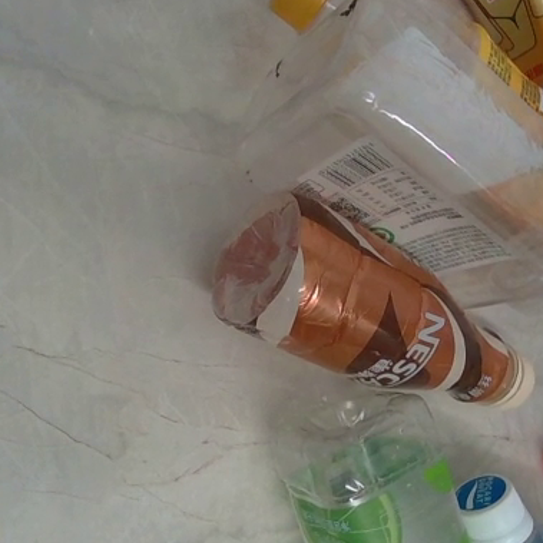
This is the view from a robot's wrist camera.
[request] Panning which way, right or left, would be a mistake if you want the green-labelled bottle at <383, 540> centred in the shot?
[reply] left
[request] Cropping away the half of the image without the green-labelled bottle at <383, 540>, which half would be kept, left or right?
[reply] right
